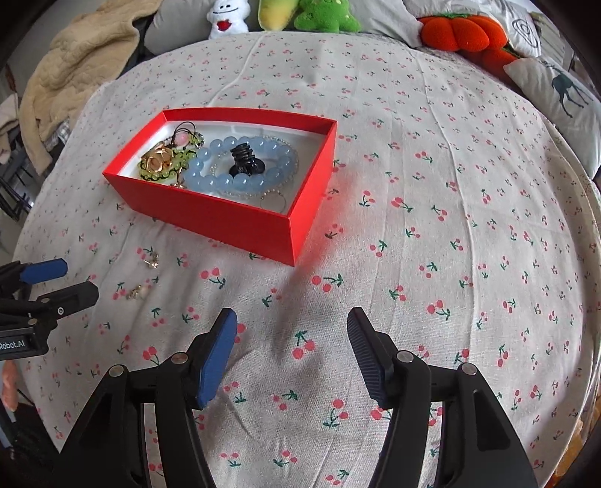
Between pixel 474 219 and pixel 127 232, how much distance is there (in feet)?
1.051

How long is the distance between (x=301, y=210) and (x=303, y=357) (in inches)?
3.36

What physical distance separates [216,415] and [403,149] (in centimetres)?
26.9

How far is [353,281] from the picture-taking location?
14.4cm

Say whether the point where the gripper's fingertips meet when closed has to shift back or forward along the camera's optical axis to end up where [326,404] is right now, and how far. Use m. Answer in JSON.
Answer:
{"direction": "back", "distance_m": 0.020}

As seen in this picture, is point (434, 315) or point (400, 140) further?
point (400, 140)

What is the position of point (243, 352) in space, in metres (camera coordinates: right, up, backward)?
(-0.032, -0.060, -0.132)

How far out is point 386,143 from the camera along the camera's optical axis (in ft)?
0.660

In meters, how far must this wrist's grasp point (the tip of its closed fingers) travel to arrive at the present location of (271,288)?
0.031

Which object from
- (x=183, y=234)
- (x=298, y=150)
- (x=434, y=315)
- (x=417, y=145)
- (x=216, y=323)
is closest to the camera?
(x=216, y=323)

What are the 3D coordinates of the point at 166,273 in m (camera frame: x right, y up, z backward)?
(-0.100, -0.015, -0.161)

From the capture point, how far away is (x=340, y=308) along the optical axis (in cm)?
13.7

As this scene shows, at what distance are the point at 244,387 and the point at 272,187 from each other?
0.408 ft

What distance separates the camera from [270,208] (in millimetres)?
135

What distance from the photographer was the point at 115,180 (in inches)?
5.66

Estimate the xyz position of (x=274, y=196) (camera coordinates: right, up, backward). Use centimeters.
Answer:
(-1.2, 3.6, -14.0)

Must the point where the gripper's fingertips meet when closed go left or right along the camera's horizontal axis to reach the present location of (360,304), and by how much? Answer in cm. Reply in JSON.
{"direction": "right", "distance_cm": 4.0}

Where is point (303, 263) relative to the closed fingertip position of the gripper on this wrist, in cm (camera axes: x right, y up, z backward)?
(0.5, 3.1, -2.6)

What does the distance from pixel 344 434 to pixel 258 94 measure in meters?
0.344

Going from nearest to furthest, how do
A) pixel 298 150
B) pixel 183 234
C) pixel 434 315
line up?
1. pixel 434 315
2. pixel 298 150
3. pixel 183 234

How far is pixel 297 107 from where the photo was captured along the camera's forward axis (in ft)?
0.736

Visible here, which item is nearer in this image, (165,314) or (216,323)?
(216,323)

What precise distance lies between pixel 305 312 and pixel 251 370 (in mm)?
49

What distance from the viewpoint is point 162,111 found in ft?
0.580

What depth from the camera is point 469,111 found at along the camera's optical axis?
0.753 feet

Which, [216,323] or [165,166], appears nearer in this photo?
[216,323]

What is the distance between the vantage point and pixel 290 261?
0.152 meters
